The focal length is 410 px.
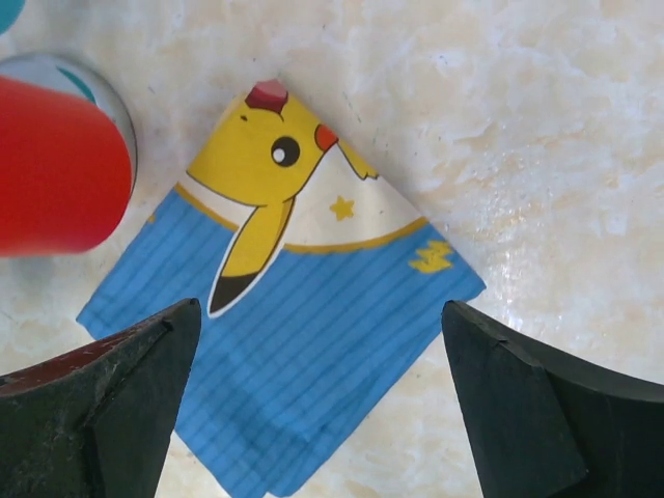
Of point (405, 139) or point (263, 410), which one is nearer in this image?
point (405, 139)

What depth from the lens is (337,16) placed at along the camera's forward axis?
10.67 inches

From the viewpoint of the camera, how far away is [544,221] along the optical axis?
0.863 ft

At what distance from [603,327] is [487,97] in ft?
0.55

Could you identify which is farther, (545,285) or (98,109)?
(545,285)

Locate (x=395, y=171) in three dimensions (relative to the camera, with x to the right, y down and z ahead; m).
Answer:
(0.043, -0.055, 0.277)

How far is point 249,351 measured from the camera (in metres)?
0.30

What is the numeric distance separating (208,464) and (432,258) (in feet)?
0.77

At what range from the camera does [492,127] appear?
26.2 cm

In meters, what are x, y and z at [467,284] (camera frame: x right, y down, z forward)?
(0.089, 0.021, 0.268)

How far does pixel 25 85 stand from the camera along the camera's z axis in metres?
0.17

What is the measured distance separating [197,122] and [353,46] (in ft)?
0.41

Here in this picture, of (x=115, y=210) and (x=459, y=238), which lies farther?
(x=459, y=238)

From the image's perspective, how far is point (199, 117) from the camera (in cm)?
29.9

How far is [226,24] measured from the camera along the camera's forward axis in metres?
0.29

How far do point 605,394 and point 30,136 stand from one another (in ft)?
0.65

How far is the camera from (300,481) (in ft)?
1.03
